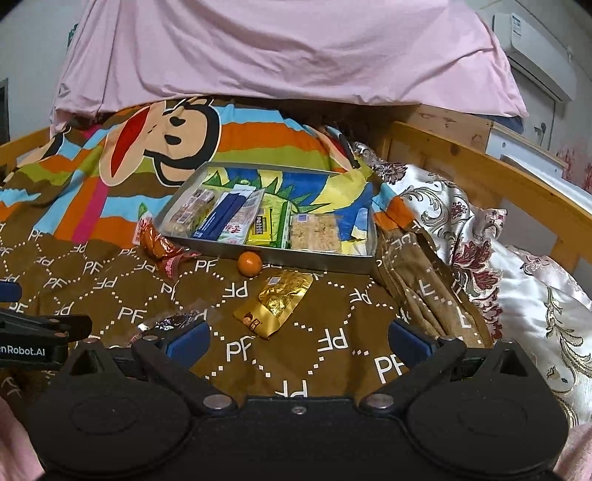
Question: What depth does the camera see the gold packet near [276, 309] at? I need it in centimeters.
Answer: 29.5 centimeters.

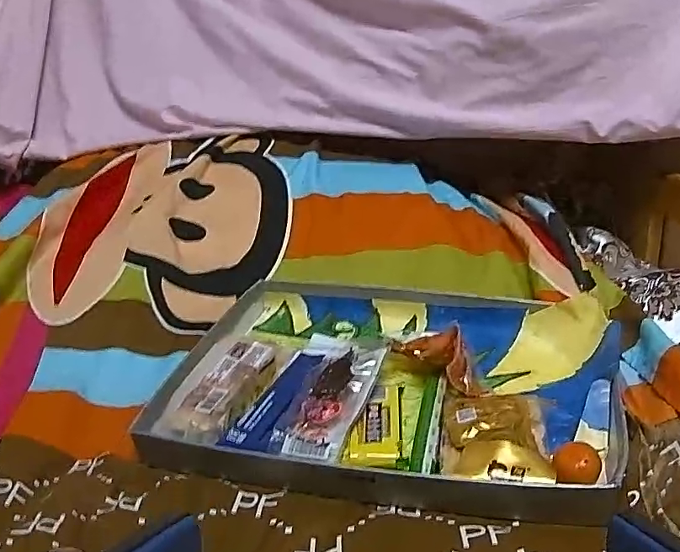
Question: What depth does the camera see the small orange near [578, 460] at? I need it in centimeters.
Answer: 36.6 centimeters.

